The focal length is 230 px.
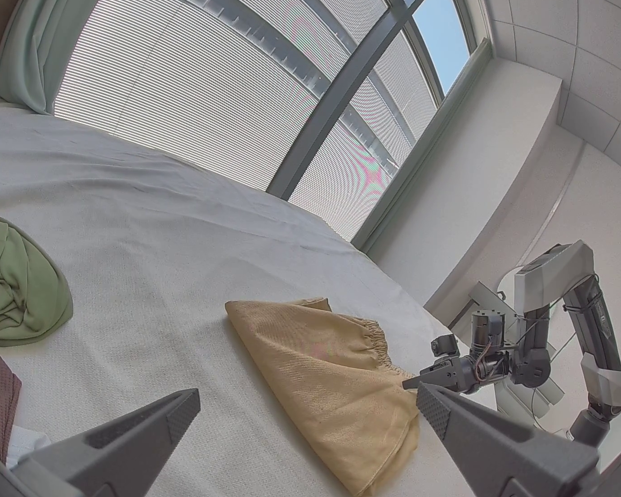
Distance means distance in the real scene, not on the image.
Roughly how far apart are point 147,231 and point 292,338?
11.05 inches

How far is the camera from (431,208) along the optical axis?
1939 mm

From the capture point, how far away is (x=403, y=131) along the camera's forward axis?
182.9cm

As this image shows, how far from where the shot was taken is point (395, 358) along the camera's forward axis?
421 mm

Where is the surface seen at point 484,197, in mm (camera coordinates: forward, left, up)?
(1701, -1461, 460)

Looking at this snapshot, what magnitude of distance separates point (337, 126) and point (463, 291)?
6.516 feet

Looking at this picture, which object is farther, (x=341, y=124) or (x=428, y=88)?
(x=428, y=88)

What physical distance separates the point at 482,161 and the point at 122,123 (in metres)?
2.488

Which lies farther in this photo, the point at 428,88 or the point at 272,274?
the point at 428,88

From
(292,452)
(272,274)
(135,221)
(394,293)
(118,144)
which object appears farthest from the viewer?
(394,293)

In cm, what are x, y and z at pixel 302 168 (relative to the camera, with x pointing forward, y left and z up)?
(145.6, 4.9, 50.6)

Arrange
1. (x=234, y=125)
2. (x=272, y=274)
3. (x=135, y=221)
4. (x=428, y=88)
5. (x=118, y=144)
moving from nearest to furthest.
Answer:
(x=135, y=221), (x=272, y=274), (x=118, y=144), (x=234, y=125), (x=428, y=88)

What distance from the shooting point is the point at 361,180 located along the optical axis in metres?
1.853

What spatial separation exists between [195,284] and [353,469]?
278mm

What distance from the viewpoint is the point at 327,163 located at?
1580mm

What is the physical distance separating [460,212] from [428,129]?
790 millimetres

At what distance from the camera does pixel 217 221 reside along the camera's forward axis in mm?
524

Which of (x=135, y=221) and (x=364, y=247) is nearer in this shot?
(x=135, y=221)

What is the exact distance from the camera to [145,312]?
204 millimetres

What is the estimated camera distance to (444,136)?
191.4 centimetres

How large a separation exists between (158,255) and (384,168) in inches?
77.91

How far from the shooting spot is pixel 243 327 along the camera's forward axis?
0.236 m

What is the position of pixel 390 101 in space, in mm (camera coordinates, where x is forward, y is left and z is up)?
(1592, -603, 1124)
